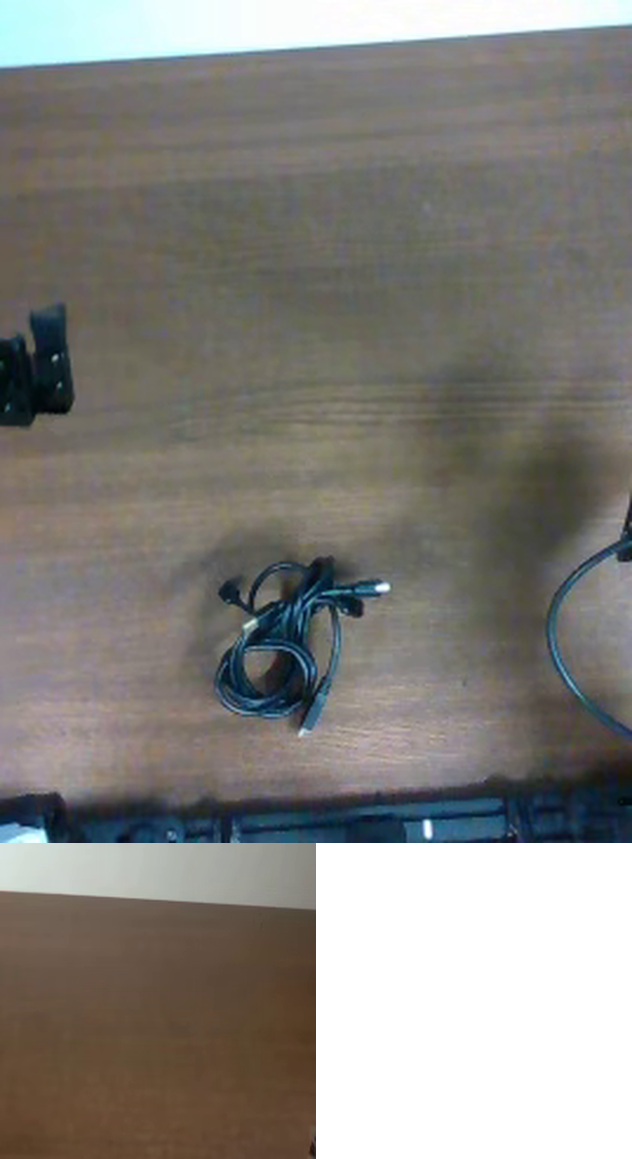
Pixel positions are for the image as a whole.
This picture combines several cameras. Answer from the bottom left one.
Question: Estimate how far from the lens the surface at (228, 1146) is.
Answer: 323 mm

Question: Would you say the surface at (171, 1036) lies more than 500 mm from where the camera is? (Y/N)
Answer: N

Question: The surface at (27, 1087) from the surface at (264, 978), distance?
Answer: 276 mm

Question: Checking: how far is the surface at (264, 978) from my camera right now?
Answer: 509 mm

Question: how much further back is the surface at (187, 939) compared to the surface at (261, 1125)
Answer: 212 mm

Question: Find the distance between the surface at (97, 1092) and the camera.
Answer: 339 mm

Question: How far is the surface at (27, 1087) from where the picture was taken?
Answer: 331 mm

Question: What's the length of the vector from the surface at (228, 1146) to the surface at (171, 1036)?
Answer: 107 mm

